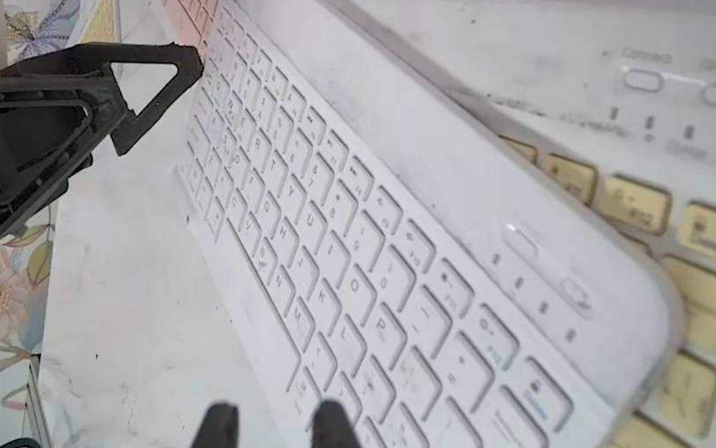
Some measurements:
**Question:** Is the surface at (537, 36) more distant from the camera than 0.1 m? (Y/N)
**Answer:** Y.

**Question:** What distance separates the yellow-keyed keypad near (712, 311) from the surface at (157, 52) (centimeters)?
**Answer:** 26.1

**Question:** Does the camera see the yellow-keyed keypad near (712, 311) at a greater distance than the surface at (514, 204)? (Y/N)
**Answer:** N.

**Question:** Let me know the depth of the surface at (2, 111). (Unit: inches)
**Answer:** 8.5

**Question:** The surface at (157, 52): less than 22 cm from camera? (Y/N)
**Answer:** N.

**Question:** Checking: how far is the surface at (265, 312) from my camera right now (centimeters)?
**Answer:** 25.7

